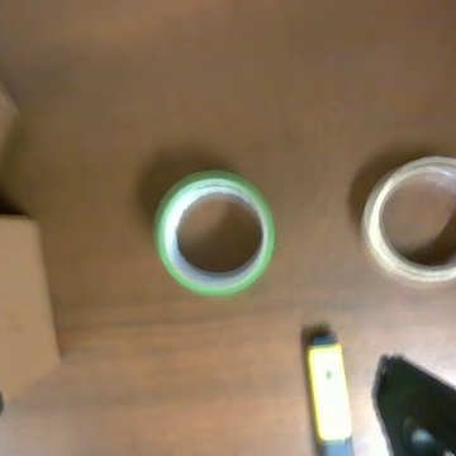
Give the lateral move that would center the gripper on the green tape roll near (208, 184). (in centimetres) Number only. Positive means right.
1.4
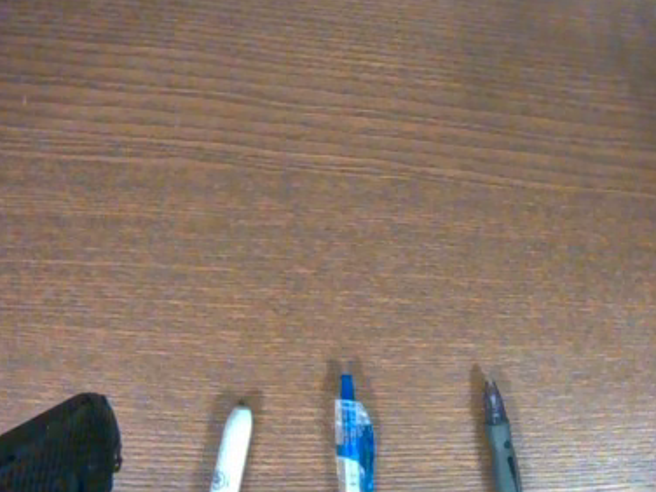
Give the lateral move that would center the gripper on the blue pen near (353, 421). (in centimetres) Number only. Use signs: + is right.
-1.8
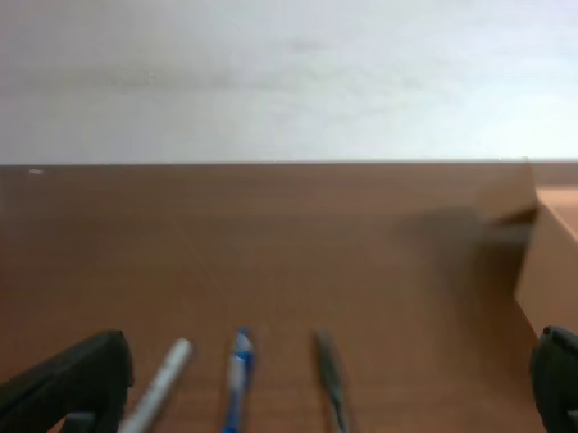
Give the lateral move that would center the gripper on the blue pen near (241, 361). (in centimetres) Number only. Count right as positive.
-7.1
